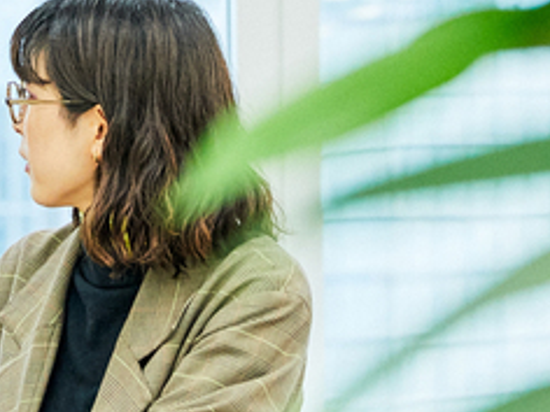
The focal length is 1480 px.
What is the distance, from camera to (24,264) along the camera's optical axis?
2.01 meters

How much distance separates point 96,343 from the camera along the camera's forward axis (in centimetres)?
184

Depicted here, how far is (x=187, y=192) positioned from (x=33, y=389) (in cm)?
165

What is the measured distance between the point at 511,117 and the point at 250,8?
3452 mm

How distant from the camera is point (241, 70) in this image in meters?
3.63

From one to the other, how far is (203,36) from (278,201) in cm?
167

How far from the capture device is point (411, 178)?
8.3 inches

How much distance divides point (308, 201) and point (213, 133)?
2cm

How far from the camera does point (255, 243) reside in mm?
1809

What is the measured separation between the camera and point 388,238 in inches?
9.7

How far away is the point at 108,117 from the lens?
184 centimetres

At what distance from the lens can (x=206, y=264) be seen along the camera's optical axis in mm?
1791

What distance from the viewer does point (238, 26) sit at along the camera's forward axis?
11.9ft

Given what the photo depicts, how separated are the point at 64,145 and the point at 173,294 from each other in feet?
0.81

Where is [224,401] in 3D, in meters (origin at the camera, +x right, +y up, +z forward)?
(-0.06, -0.21, 1.64)

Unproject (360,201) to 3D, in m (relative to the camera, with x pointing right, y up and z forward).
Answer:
(0.01, 0.00, 0.21)

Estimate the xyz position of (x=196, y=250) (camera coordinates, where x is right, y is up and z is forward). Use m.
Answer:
(-0.09, -0.05, 1.75)
